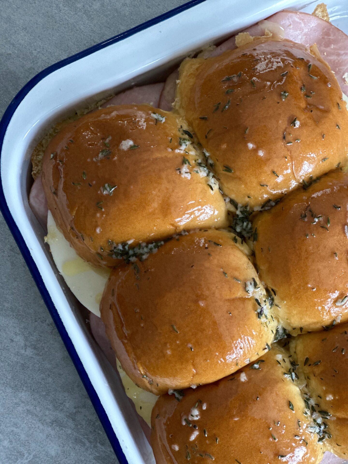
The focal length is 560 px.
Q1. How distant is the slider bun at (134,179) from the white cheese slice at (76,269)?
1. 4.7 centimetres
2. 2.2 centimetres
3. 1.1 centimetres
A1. 1.

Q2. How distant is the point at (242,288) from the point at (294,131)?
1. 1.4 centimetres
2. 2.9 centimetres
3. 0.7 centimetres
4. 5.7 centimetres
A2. 4.

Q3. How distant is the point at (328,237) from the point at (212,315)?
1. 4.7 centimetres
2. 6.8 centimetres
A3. 1.

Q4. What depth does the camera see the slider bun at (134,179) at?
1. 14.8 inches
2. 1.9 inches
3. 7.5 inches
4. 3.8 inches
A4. 3.

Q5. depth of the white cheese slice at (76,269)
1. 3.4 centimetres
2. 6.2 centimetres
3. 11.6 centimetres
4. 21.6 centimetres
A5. 4.

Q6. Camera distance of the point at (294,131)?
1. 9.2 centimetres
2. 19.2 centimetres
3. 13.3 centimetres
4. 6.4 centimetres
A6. 2.

